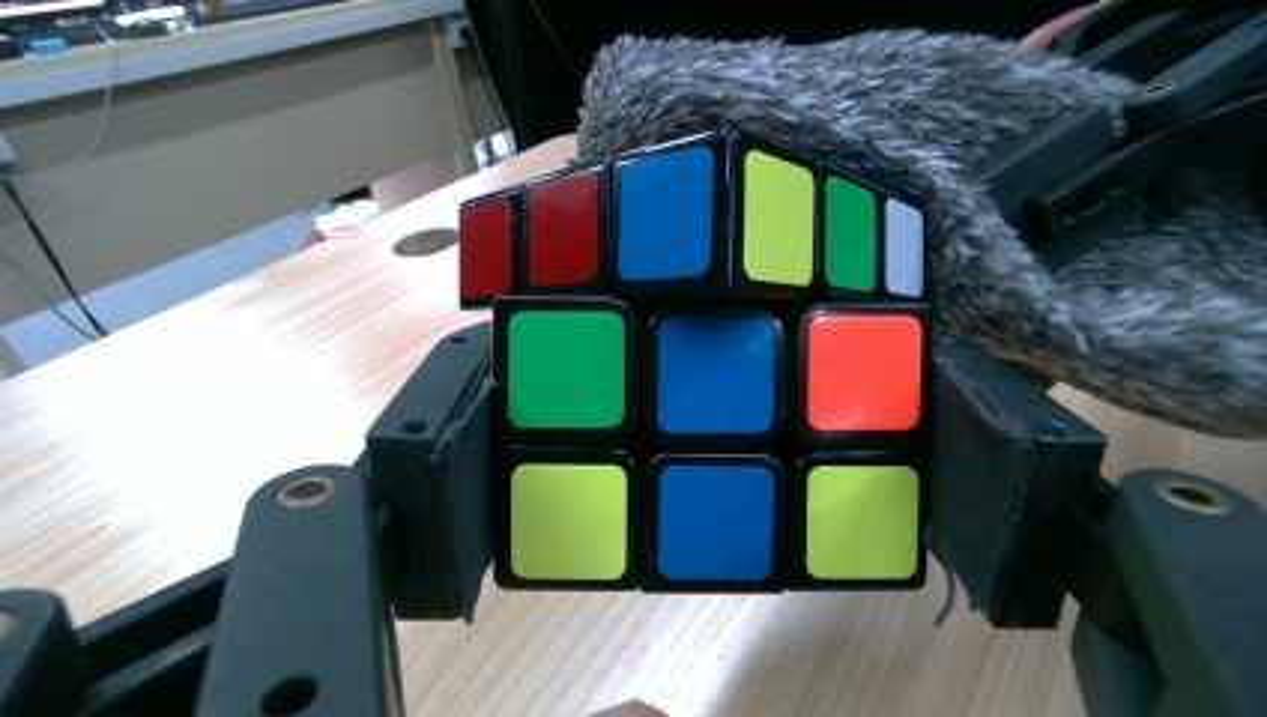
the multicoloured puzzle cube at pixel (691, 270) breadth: 6cm
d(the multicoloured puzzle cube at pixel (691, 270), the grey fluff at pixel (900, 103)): 7cm
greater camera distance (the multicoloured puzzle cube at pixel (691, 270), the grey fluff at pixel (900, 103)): The grey fluff
